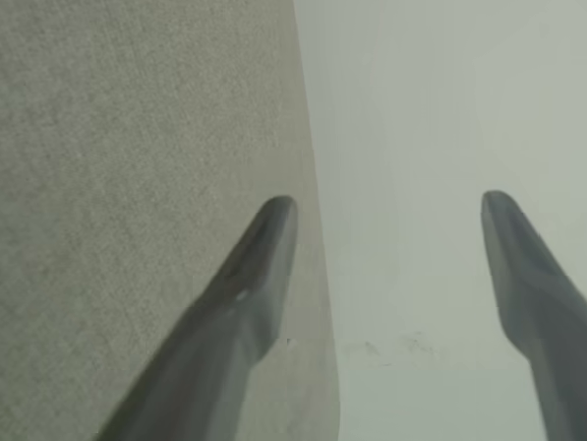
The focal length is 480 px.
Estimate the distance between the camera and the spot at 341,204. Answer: 77.0 cm.
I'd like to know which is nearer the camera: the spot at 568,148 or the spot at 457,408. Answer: The spot at 568,148.
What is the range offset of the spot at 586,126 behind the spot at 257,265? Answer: 48.9 cm.
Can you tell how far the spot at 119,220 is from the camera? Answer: 19.6 cm.
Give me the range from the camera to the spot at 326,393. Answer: 53.0 cm.
